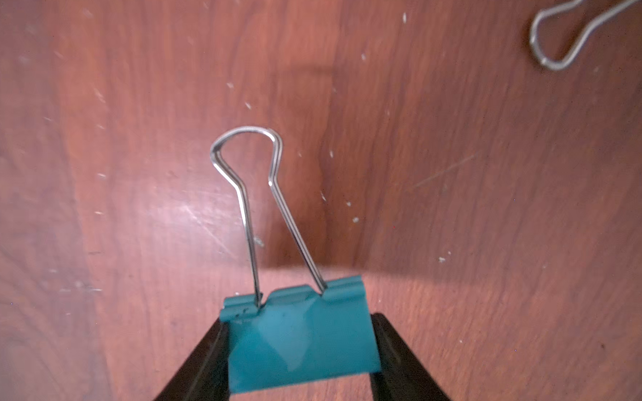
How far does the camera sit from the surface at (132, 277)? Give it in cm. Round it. Approximately 12 cm.
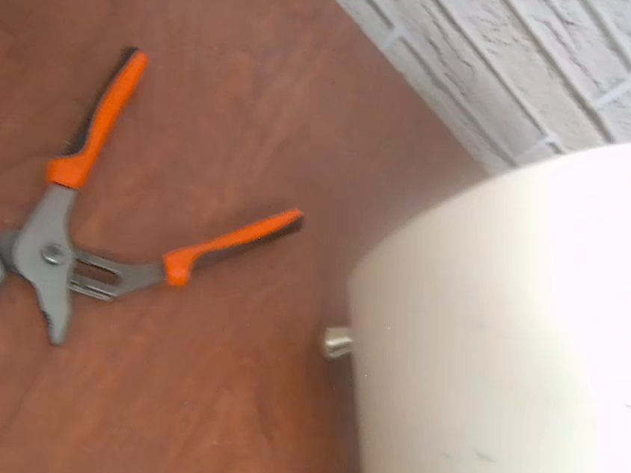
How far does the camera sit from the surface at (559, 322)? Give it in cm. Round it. Approximately 19 cm.
